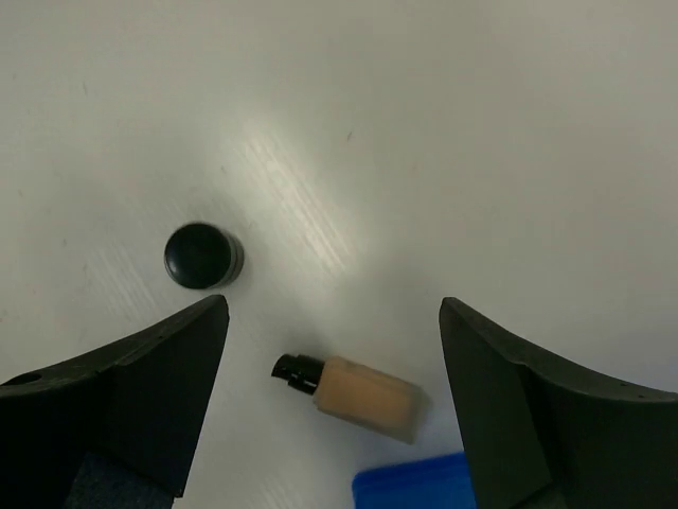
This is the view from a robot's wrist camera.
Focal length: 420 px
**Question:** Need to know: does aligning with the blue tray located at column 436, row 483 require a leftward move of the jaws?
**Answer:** No.

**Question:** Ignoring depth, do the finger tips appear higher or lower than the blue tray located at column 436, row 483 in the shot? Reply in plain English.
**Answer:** In the shot, the finger tips appear higher than the blue tray located at column 436, row 483.

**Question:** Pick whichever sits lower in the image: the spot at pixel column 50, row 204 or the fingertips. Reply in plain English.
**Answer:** The fingertips are lower in the image.

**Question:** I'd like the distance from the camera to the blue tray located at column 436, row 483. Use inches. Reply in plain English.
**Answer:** The blue tray located at column 436, row 483 is at a depth of 10.1 inches.

